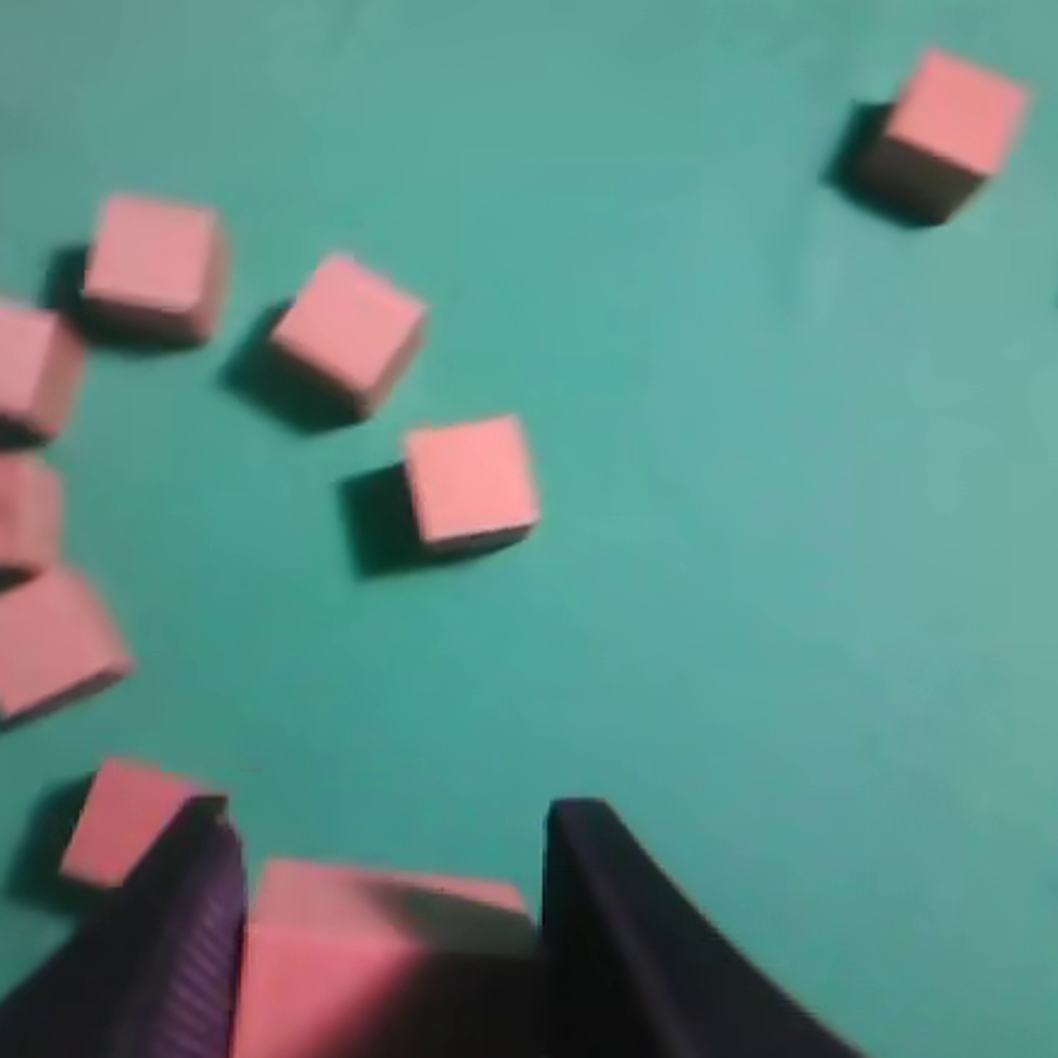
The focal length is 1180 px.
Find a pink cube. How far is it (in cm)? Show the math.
Pixel: (386, 1003)
Opposite edges: (240, 1005), (540, 1032)
Size in the image = √((540 - 240)² + (1032 - 1005)²) = 301 px
Actual size ≈ 2.7 cm
Distance = focal length · actual size / size in the image = 1180 · 2.7 / 301 = 10.6 cm
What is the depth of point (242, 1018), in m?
0.107
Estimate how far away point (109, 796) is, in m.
0.296
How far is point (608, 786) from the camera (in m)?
0.330
